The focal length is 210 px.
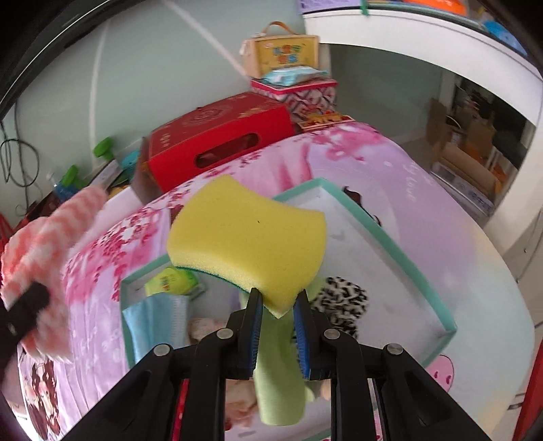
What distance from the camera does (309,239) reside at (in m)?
0.128

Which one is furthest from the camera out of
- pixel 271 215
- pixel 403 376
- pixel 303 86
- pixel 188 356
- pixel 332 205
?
pixel 303 86

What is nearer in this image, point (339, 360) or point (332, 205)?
point (339, 360)

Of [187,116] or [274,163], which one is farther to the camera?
[187,116]

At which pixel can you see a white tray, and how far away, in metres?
(398, 254), 0.177 metres

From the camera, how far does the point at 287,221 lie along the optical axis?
130 mm

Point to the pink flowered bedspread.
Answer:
(356,149)

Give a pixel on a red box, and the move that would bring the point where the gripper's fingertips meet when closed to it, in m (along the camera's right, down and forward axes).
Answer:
[217,136], offset (-0.122, -0.254, 0.262)

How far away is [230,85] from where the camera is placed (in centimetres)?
51.7

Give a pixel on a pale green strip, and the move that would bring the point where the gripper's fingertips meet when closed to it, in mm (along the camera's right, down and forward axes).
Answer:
[278, 383], offset (1, 53, -22)

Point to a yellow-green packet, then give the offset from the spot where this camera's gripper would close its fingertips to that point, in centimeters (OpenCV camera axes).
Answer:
(171, 282), offset (-11.2, 0.9, 7.3)

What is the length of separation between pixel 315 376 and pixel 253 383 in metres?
0.103

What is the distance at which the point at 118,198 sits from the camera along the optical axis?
0.317m

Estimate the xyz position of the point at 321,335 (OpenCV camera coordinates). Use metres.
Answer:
(0.020, 0.040, 0.080)

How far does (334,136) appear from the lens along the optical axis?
352 millimetres

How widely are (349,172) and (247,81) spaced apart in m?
0.514

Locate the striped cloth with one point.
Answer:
[44, 237]

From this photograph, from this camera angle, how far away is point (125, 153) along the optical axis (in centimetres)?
49.3

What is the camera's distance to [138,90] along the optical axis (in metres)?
0.389

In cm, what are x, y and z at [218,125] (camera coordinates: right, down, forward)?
(-12.1, -24.3, 38.7)

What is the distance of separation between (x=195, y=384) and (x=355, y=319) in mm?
136

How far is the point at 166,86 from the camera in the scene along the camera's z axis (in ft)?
1.402

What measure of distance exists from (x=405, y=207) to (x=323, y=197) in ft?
0.372
